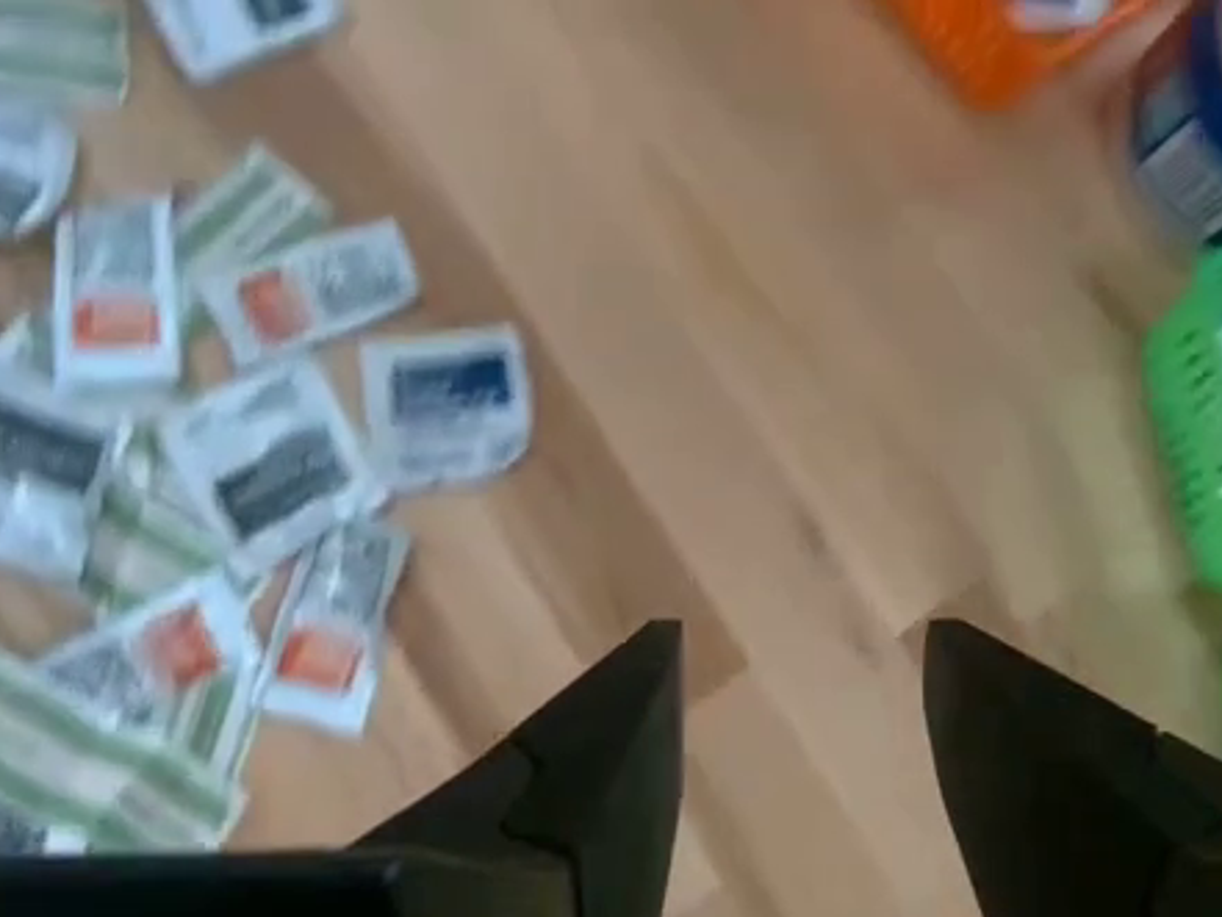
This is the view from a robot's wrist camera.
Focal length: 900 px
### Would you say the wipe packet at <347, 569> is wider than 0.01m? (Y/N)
Y

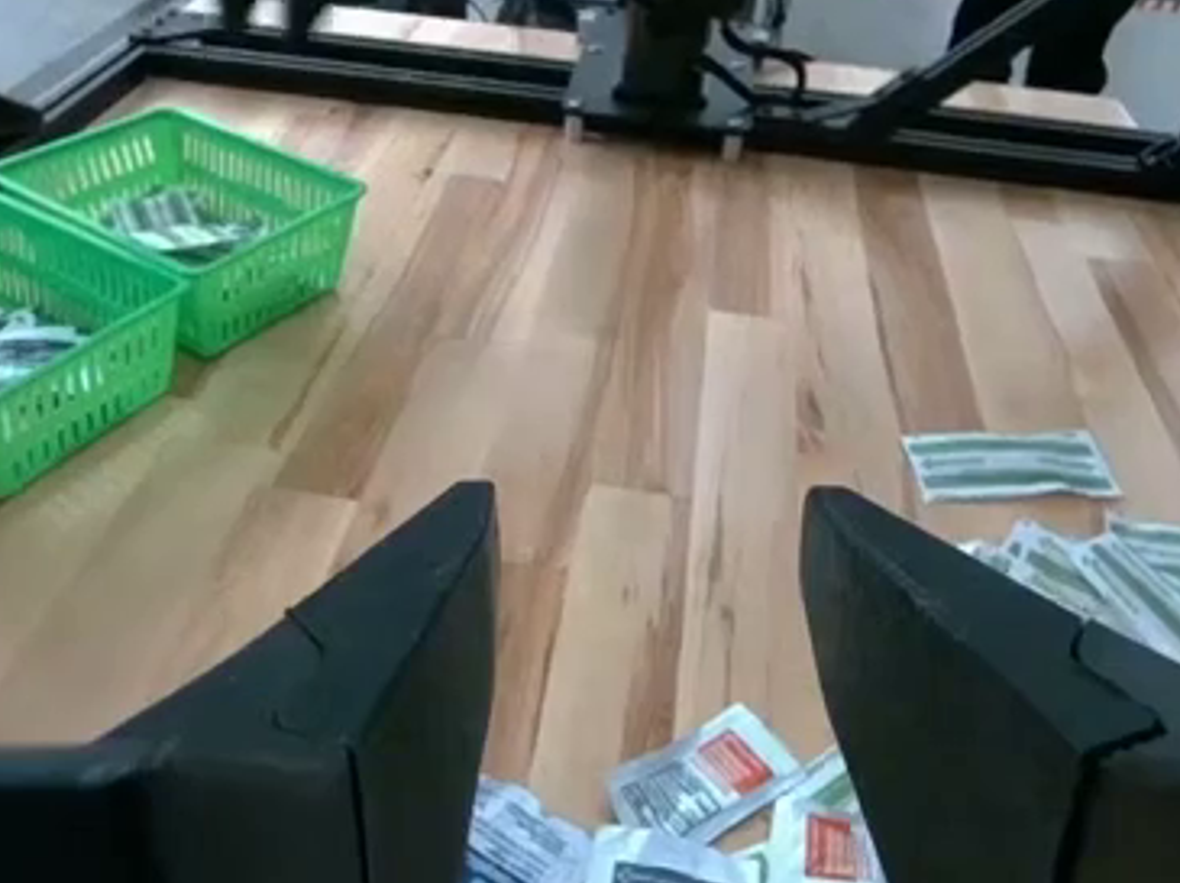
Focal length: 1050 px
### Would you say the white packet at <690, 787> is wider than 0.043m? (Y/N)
N

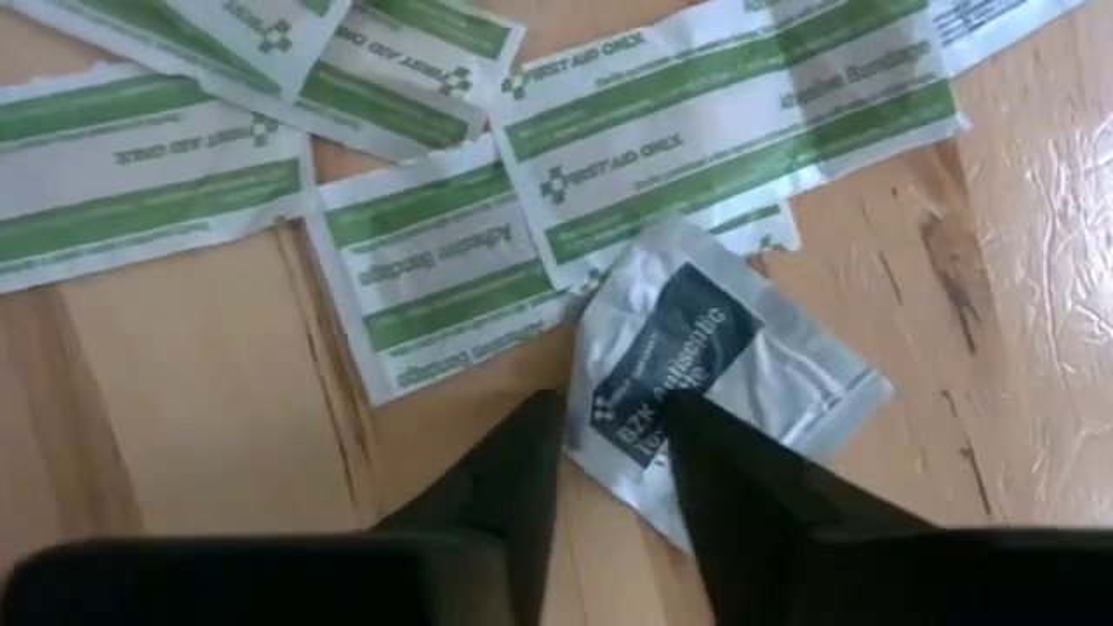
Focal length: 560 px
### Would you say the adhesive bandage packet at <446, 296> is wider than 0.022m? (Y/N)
Y

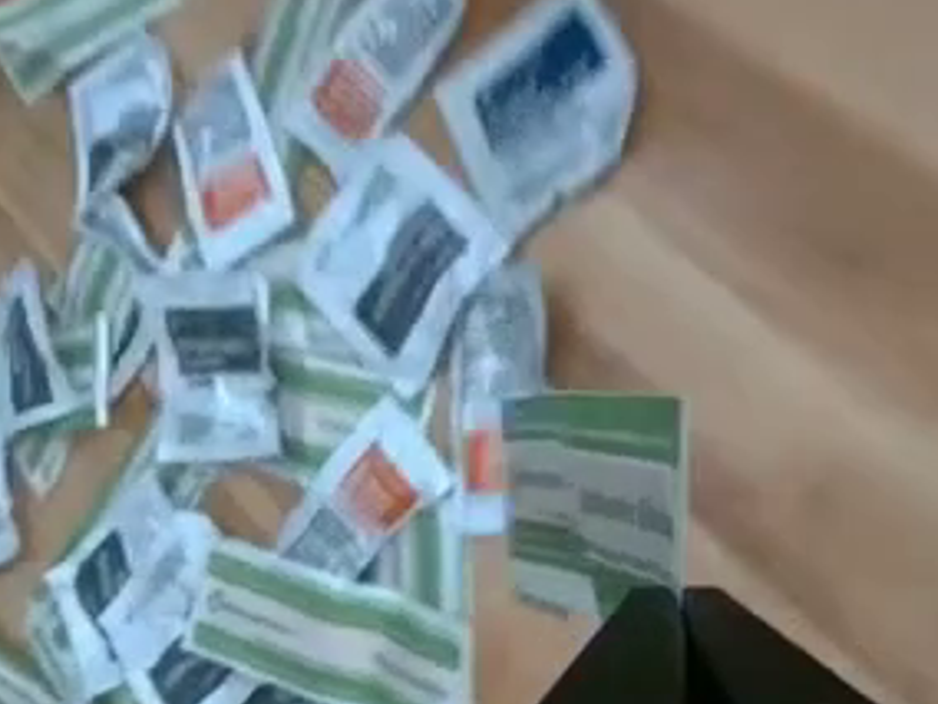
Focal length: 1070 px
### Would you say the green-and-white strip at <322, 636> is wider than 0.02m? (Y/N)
Y

